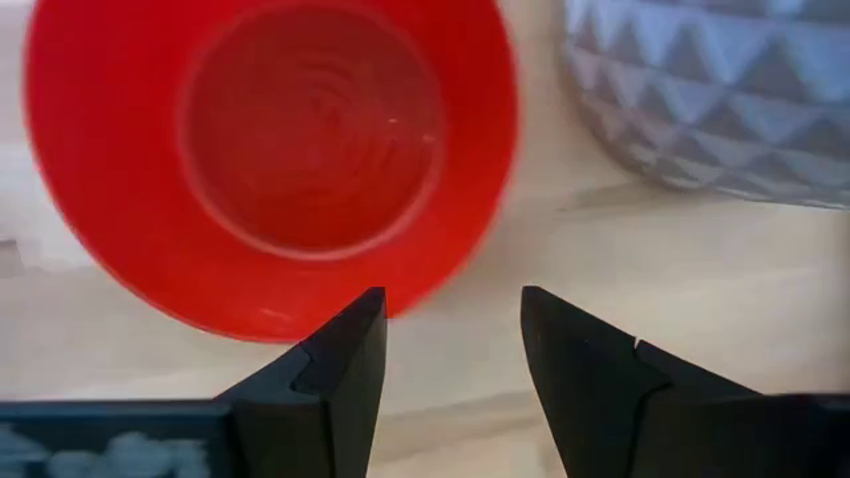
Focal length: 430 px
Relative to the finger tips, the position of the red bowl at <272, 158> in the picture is higher.
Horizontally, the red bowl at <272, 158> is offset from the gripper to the left.
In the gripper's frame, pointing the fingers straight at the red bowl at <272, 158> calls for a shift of 6.4 centimeters left and 2.7 centimeters up.
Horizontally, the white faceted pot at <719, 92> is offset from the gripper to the right.
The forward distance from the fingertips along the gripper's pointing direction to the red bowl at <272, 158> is 5.7 centimeters.
